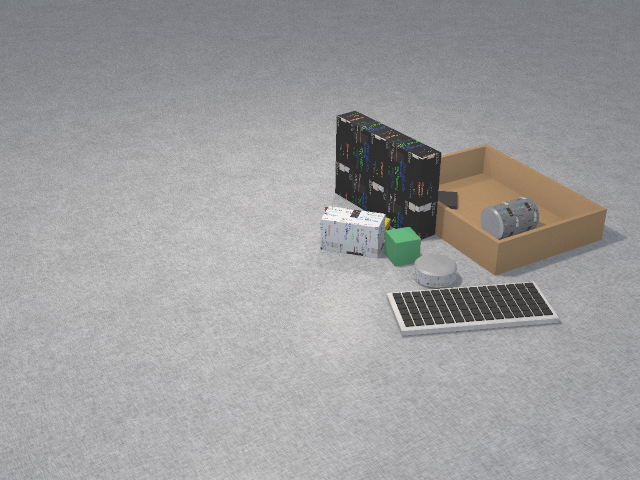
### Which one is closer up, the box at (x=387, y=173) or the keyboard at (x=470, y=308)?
the keyboard

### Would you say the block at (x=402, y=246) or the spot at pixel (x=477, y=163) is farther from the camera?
the spot at pixel (x=477, y=163)

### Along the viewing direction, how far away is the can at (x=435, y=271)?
1.83 meters

